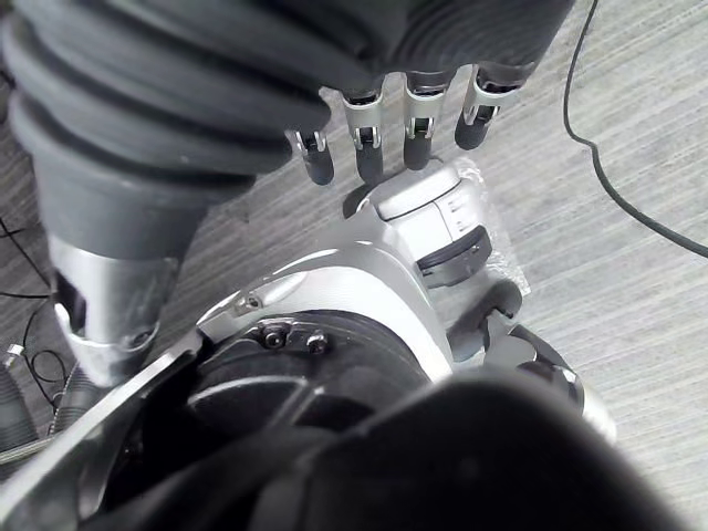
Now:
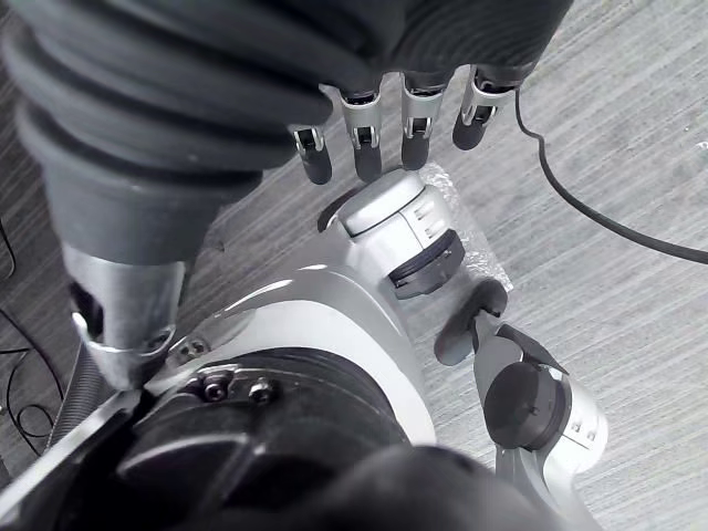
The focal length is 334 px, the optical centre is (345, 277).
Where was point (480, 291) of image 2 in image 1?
[496, 291]
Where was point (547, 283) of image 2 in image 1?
[565, 291]
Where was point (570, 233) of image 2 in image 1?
[595, 244]
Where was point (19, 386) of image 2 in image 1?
[36, 331]
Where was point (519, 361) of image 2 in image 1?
[532, 360]
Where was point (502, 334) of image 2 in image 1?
[516, 334]
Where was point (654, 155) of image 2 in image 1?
[692, 174]
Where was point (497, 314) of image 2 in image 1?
[510, 316]
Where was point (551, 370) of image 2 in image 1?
[565, 371]
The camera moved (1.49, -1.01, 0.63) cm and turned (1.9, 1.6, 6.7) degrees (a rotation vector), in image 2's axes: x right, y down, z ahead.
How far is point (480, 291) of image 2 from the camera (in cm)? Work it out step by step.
In image 1: (496, 291)
Lens distortion: small
Corrected for the turn = (496, 291) rotated by (-1.9, -1.6, -6.7) degrees = (486, 285)
Parallax in x = 486 - 480 = 6 px, too small to triangulate
Estimated depth ≈ 61.9 cm
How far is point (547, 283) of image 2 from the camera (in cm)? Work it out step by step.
In image 1: (565, 291)
Lens distortion: small
Corrected for the turn = (565, 291) rotated by (-1.9, -1.6, -6.7) degrees = (553, 277)
Parallax in x = 553 - 547 = 6 px, too small to triangulate
Estimated depth ≈ 61.5 cm
